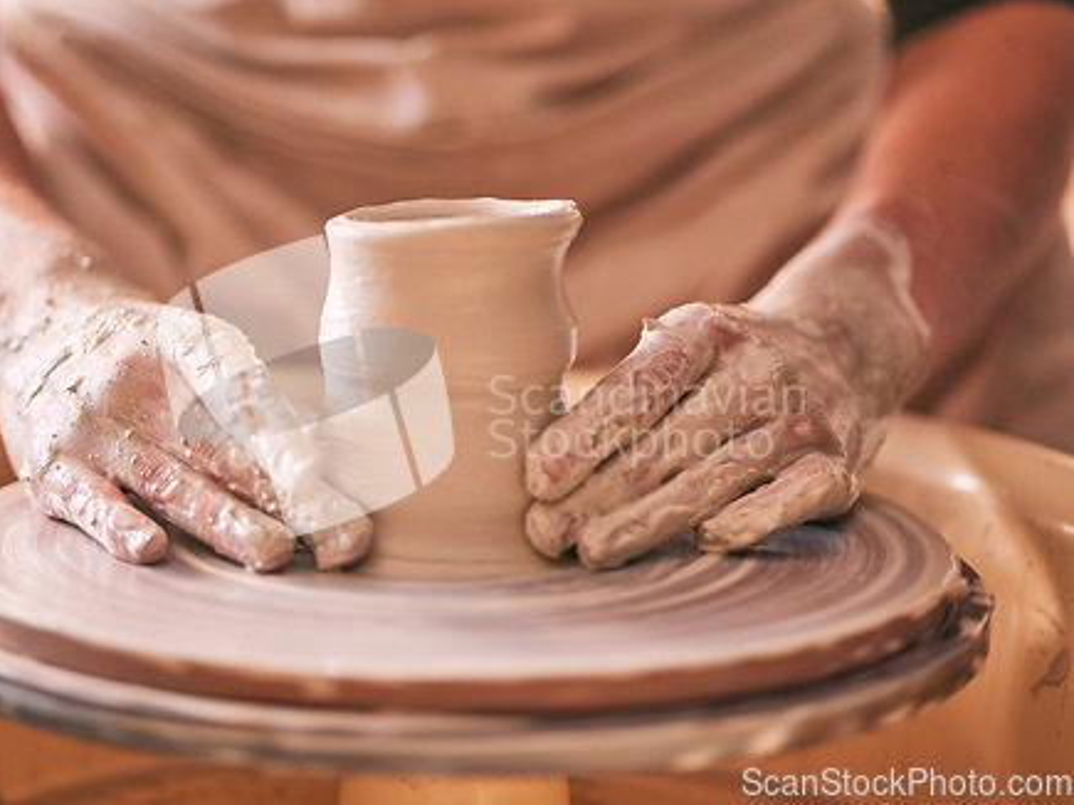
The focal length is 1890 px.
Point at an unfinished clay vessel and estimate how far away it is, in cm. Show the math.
Pixel: (480, 366)
Endpoints: (450, 574), (460, 203)
Size in pixels = √((460 − 450)² + (574 − 203)²) = 371 px
Actual size ≈ 13.2 cm
Depth = focal length × actual size ÷ size in pixels = 1890 × 13.2 ÷ 371 = 67.2 cm
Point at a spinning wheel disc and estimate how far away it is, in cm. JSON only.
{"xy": [448, 621], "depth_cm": 62.1}
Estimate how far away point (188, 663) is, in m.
0.583
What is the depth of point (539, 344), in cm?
68.1
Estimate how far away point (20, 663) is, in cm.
60.9
